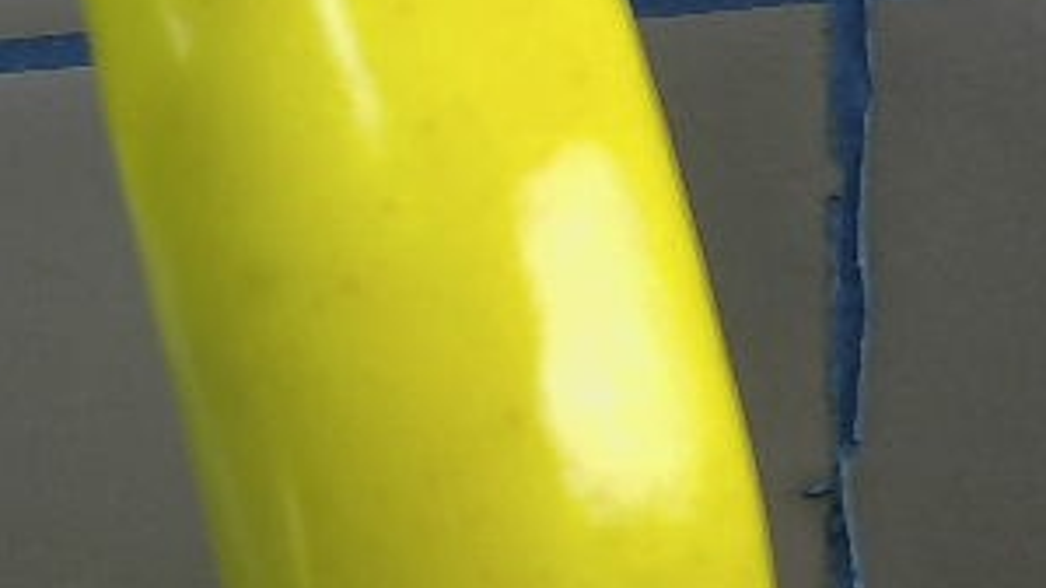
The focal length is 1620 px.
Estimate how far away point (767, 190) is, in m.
0.36
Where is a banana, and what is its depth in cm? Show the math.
Position in the image: (414, 225)
Opposite edges: (147, 273), (675, 169)
Size in the image = √((675 - 147)² + (273 - 169)²) = 538 px
Actual size ≈ 3.9 cm
Distance = focal length · actual size / size in the image = 1620 · 3.9 / 538 = 11.7 cm
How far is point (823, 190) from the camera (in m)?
0.35
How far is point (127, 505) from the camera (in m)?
0.42
